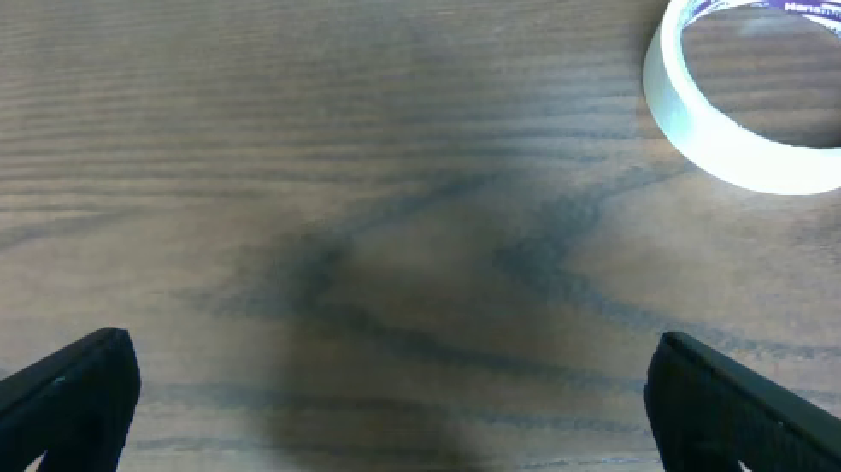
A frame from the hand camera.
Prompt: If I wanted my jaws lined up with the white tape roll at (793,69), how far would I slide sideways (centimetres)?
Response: 15.7 to the right

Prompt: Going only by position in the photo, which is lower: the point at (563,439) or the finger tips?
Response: the point at (563,439)

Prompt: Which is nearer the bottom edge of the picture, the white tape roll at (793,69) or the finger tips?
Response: the finger tips

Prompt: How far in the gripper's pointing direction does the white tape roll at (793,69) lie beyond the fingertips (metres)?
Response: 0.136

